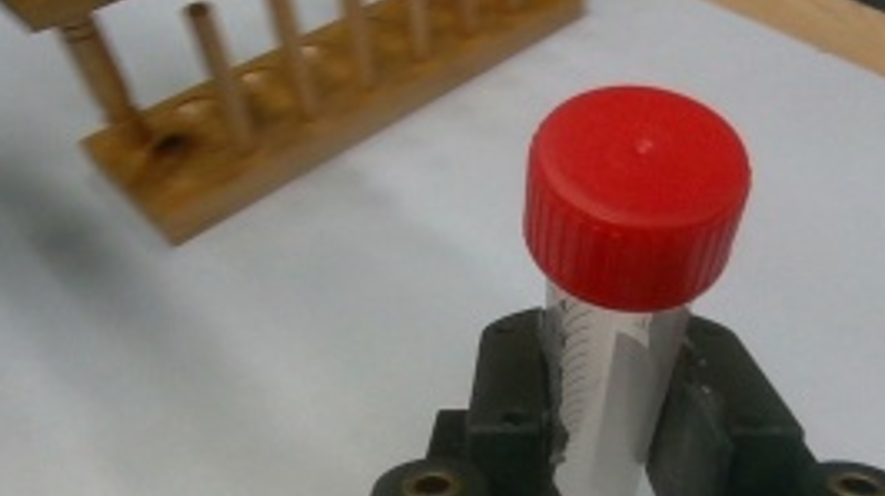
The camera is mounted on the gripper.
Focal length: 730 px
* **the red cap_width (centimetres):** 1.6
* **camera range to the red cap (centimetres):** 5.4
